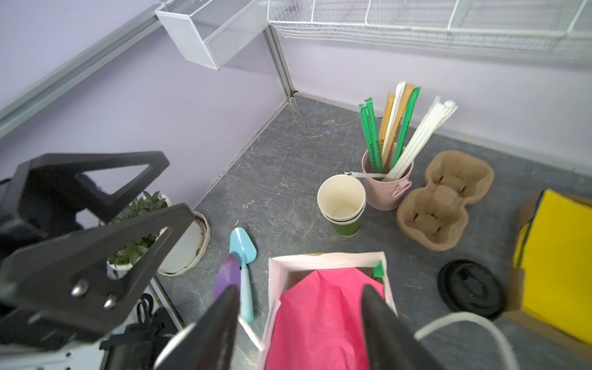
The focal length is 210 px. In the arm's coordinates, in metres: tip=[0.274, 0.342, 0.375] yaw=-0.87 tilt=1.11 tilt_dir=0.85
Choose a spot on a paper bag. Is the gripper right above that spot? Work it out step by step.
Paper bag: pixel (327, 256)
Going straight down, the gripper lands at: (337, 316)
Error right in the image ~ 0.000 m
Error up in the image ~ 0.045 m
Image right, in the arm's axes = (cos(yaw), sin(yaw)) = (cos(-0.87), sin(-0.87)) = (0.645, -0.764)
Image up, in the arm's axes = (-sin(yaw), cos(yaw)) = (0.764, 0.645)
Move = error right * image right + error up * image up = 0.000 * (0.645, -0.764) + 0.045 * (0.764, 0.645) = (0.034, 0.029) m
New position = tip + move = (0.274, 0.342) + (0.034, 0.029) = (0.308, 0.371) m
Length of the move = sqrt(0.034**2 + 0.029**2) = 0.045 m
Lined up (within 0.02 m)? 0.045 >= 0.02, so no
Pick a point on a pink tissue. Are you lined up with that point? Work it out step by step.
Pink tissue: pixel (320, 307)
Going straight down, the gripper lands at: (337, 316)
Error right in the image ~ -0.016 m
Error up in the image ~ 0.008 m
Image right, in the arm's axes = (cos(yaw), sin(yaw)) = (cos(-0.87), sin(-0.87)) = (0.645, -0.764)
Image up, in the arm's axes = (-sin(yaw), cos(yaw)) = (0.764, 0.645)
Move = error right * image right + error up * image up = -0.016 * (0.645, -0.764) + 0.008 * (0.764, 0.645) = (-0.004, 0.017) m
New position = tip + move = (0.274, 0.342) + (-0.004, 0.017) = (0.270, 0.359) m
Length of the move = sqrt((-0.004)**2 + 0.017**2) = 0.017 m
Lined up (within 0.02 m)? 0.017 < 0.02, so yes
